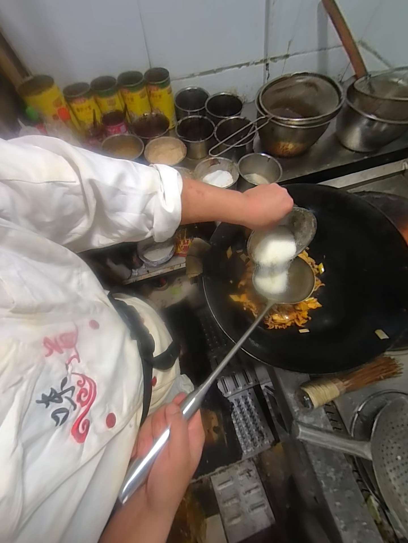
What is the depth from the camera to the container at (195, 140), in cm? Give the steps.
Opposite edges: (196, 115), (196, 160)
Real size across the view ≈ 18.7 cm
Size in the image = 160 − 115 = 45 px
Focal length ≈ 210 px
Distance = focal length × real size / size in the image = 210 × 18.7 / 45 = 87.3 cm
